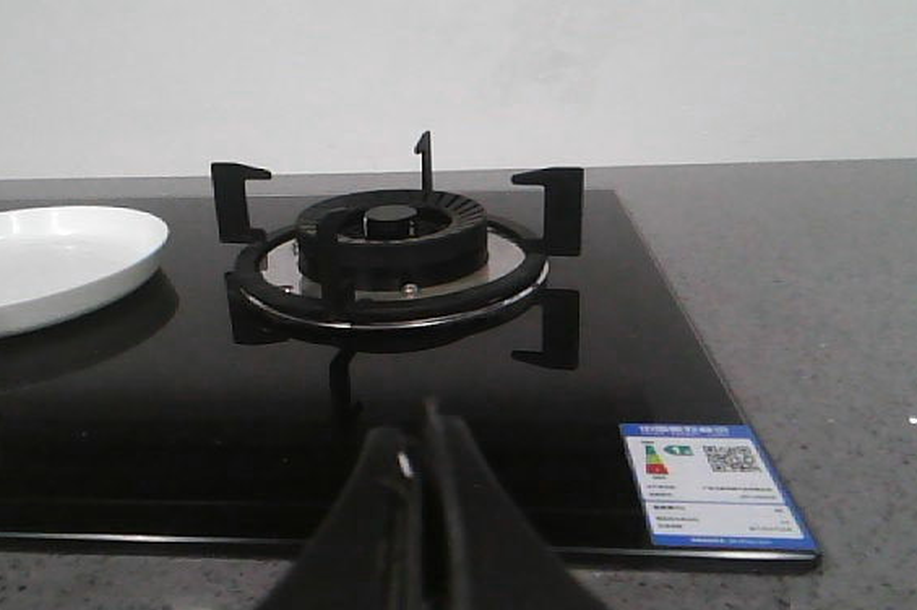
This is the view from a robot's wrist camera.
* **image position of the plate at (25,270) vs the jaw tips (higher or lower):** higher
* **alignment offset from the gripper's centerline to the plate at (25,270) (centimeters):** 23.1 left, 9.9 down
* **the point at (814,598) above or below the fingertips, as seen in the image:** below
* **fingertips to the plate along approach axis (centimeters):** 34.8
